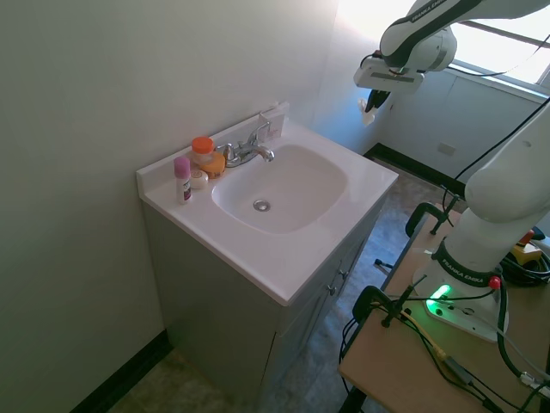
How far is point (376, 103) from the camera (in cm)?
104.6
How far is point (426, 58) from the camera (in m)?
0.785
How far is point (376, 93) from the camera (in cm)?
101.3
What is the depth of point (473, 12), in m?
0.630
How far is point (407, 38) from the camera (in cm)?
73.5
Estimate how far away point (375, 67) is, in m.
0.930
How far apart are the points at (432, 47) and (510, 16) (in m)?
0.168
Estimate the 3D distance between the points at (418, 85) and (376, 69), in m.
0.153
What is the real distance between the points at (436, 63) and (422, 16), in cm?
13.7
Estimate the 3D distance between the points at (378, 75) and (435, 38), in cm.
19.9
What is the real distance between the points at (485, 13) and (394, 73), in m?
0.320
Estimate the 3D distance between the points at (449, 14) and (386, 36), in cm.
15.6
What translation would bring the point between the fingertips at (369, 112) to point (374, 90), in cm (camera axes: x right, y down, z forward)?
-0.3, -4.7, -6.6
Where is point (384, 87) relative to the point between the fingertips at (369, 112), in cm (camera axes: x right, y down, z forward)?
1.8, -4.6, -9.7
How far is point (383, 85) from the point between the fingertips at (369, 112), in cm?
11.5
